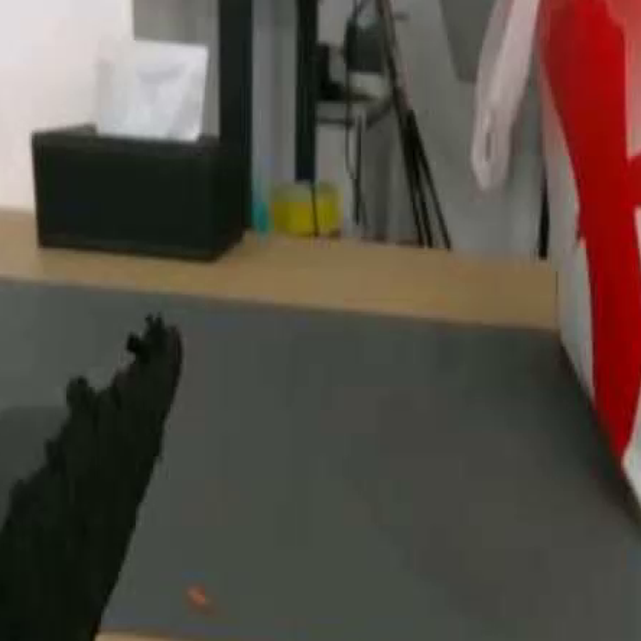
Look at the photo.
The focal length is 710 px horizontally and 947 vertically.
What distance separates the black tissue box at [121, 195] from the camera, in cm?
About 75.0cm from the camera.
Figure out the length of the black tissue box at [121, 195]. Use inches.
around 8.6in
